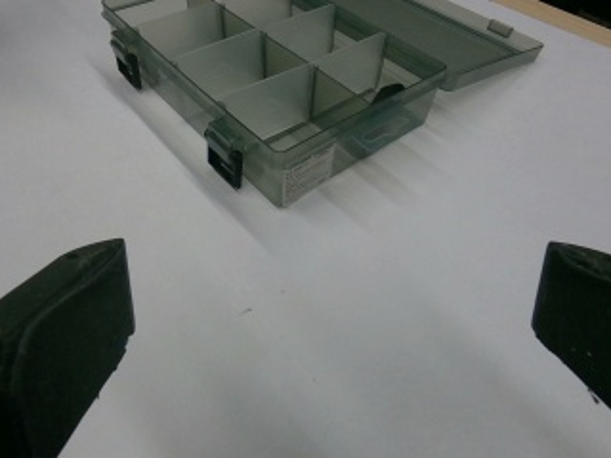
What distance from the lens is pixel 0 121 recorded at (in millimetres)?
257

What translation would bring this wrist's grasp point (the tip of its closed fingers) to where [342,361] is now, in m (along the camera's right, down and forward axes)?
(0.009, 0.049, 0.062)

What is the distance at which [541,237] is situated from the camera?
22.2 centimetres

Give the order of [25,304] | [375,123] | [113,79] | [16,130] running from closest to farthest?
[25,304]
[375,123]
[16,130]
[113,79]

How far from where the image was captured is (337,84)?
231mm

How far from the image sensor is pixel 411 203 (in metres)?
0.233

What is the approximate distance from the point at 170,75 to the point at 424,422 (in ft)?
0.717

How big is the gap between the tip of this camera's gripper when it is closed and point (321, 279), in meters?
0.088

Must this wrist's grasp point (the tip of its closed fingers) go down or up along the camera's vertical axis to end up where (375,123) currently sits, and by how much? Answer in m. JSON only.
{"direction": "up", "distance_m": 0.063}

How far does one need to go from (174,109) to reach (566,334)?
0.252m

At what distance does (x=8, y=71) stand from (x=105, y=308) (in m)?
0.306

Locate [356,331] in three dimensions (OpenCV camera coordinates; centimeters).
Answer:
(2.2, 4.5, 18.4)

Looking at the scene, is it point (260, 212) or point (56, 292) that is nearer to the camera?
point (56, 292)

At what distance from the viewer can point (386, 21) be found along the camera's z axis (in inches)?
13.92

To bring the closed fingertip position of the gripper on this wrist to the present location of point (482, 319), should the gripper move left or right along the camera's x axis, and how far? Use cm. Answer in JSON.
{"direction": "right", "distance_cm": 7.4}

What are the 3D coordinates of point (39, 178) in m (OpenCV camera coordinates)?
(-0.150, -0.029, 0.229)

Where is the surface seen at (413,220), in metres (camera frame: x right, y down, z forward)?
(0.058, -0.005, 0.225)

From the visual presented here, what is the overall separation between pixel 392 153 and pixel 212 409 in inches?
6.94

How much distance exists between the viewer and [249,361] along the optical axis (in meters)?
0.172

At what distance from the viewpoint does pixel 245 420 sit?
158 millimetres

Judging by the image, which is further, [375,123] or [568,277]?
[375,123]

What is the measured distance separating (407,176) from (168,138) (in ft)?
0.482

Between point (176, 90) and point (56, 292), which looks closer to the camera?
point (56, 292)

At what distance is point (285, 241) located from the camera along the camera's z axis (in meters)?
0.211

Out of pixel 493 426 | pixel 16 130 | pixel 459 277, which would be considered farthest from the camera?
pixel 16 130

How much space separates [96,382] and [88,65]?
29.7 cm

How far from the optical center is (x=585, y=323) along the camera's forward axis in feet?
0.254
